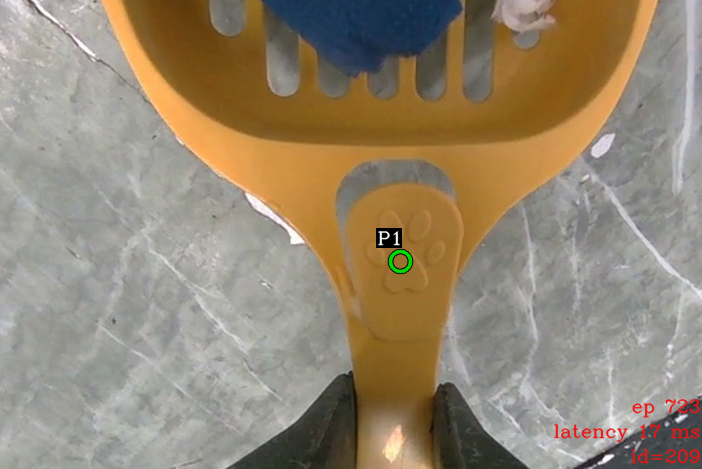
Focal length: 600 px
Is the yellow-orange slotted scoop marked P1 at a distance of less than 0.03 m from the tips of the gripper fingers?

no

